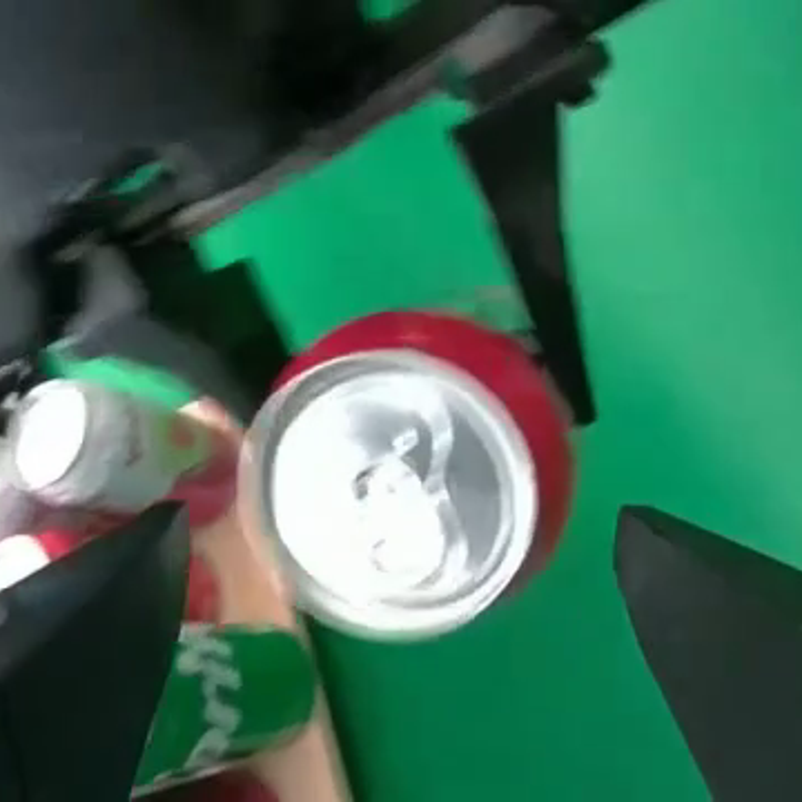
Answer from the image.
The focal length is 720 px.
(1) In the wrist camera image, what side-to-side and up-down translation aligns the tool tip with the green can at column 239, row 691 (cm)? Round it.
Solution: 5 cm to the left, then 17 cm down
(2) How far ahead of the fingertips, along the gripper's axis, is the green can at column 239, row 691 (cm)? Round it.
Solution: 16 cm
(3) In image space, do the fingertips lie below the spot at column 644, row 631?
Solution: no
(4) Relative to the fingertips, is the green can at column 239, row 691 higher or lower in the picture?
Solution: lower
